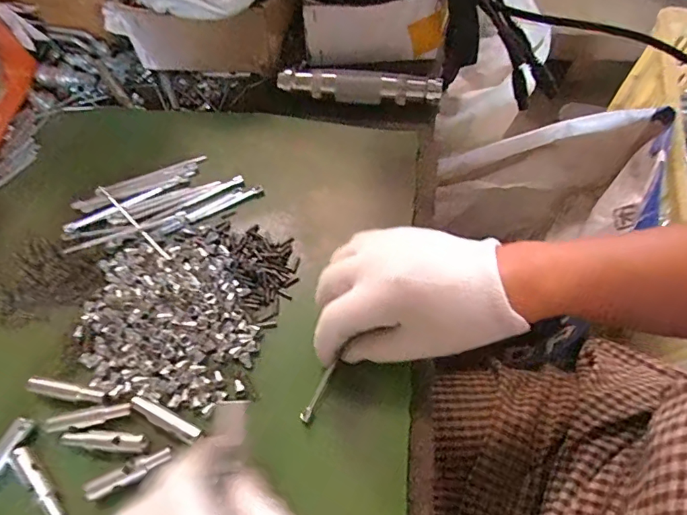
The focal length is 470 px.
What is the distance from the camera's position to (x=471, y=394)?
0.44 meters

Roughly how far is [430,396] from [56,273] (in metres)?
0.33

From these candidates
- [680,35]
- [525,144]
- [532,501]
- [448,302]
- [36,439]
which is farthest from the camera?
[680,35]

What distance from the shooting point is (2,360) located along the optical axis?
12.54 inches

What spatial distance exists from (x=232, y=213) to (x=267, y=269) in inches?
2.46

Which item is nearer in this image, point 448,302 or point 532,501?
point 448,302

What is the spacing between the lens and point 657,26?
63.9 centimetres

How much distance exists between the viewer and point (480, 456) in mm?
410

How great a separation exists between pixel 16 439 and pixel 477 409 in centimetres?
35.7

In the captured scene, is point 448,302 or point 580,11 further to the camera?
point 580,11

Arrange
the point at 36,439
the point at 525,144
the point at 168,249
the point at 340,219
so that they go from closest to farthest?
the point at 36,439 → the point at 168,249 → the point at 340,219 → the point at 525,144

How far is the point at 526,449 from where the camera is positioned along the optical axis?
40.5 cm

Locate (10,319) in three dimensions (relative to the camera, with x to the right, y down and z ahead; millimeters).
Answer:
(-234, 43, 329)

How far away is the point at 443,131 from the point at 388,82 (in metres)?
0.22

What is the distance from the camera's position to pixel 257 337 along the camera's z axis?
12.56 inches

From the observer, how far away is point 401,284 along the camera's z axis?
0.833 feet

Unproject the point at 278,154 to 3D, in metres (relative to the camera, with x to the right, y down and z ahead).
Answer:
(-0.060, -0.096, 0.434)

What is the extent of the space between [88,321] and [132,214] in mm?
88

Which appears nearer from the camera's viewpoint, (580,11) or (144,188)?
(144,188)

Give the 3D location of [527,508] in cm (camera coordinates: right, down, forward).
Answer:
(15.5, 21.1, 39.4)

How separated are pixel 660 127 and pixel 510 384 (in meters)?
0.36

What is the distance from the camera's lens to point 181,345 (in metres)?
0.31

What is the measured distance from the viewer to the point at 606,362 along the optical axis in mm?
446
